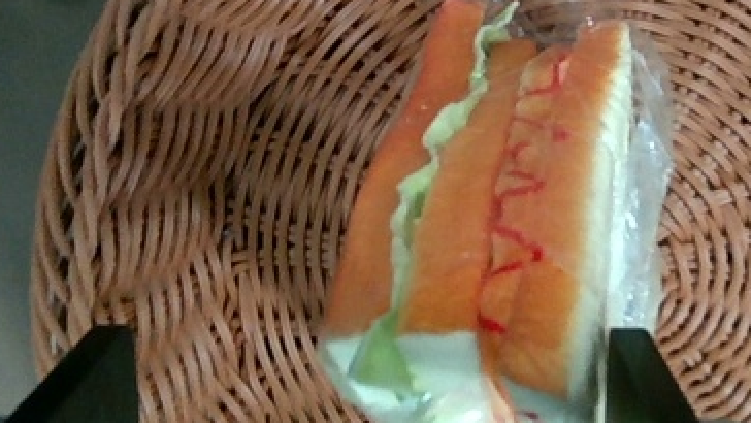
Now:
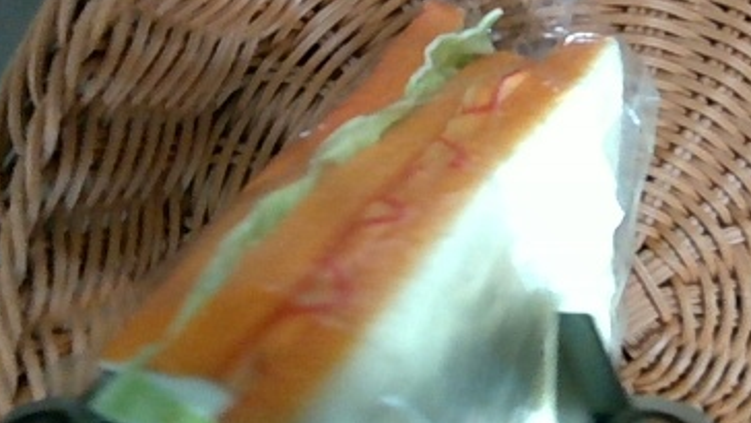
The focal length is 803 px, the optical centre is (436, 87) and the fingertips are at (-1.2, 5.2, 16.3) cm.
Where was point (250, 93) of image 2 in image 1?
[282, 86]
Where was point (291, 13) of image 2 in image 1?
[316, 12]
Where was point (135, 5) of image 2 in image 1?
[181, 11]
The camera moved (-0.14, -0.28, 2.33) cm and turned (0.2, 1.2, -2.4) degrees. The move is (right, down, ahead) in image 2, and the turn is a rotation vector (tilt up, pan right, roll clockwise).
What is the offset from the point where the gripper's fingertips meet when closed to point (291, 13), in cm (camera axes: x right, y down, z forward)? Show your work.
Same point in image 1: (316, 12)
Lens distortion: small, but the point shifts too little to triangulate reliably
Estimated depth ≈ 20.6 cm
Right of the camera = (x − centre x) × depth / focal length = (291 − 436) × 20.6 / 803 = -3.7 cm
Down from the camera = (y − centre y) × depth / focal length = (13 − 87) × 20.6 / 803 = -1.9 cm
From the fingertips = (right, down, depth) − fingertips = (-3.7, -1.9, 20.6) − (-1.2, 5.2, 16.3) = (-2.5, -7.1, 4.3) cm
If I closed now, would that point be between the fingertips? no
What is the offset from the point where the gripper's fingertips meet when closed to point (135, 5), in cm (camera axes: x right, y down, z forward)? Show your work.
Same point in image 1: (181, 11)
Lens distortion: small
Without the rotation = (181, 11) rotated by (-0.2, -1.2, 2.4) degrees = (166, 2)
Disparity in x = 166 − 135 = 31 px
Pixels from centre = 166 − 436 = -270 px
Depth = (focal length × move right − pixels from centre × move ahead) / disparity = (803 × (-0.14) − (-270) × 2.33) / 31 = (-112.42 − (-629.1)) / 31 = 516.68 / 31 = 16.7 cm
Right of the camera = (x − centre x) × depth / focal length = (135 − 436) × 16.7 / 803 = -6.3 cm
Down from the camera = (y − centre y) × depth / focal length = (5 − 87) × 16.7 / 803 = -1.7 cm
From the fingertips = (right, down, depth) − fingertips = (-6.3, -1.7, 16.7) − (-1.2, 5.2, 16.3) = (-5.1, -6.9, 0.4) cm
If I closed now, would that point be between the fingertips? no
